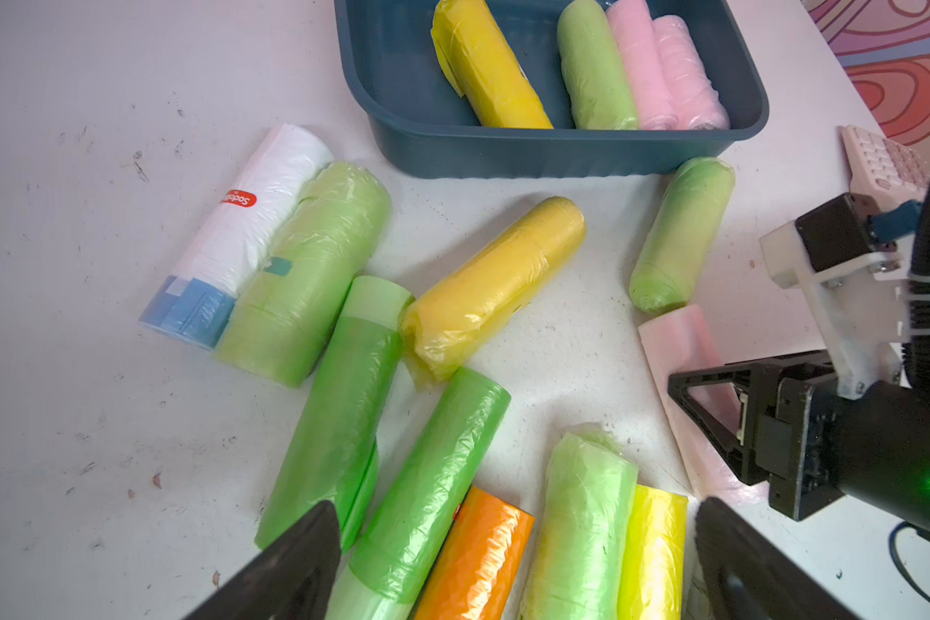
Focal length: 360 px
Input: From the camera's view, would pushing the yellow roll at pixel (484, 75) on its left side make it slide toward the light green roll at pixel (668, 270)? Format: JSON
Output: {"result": "yes"}
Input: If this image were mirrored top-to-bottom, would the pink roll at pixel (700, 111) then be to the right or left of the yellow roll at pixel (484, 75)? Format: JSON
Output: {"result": "right"}
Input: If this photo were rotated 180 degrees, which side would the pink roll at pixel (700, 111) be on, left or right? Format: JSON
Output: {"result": "left"}
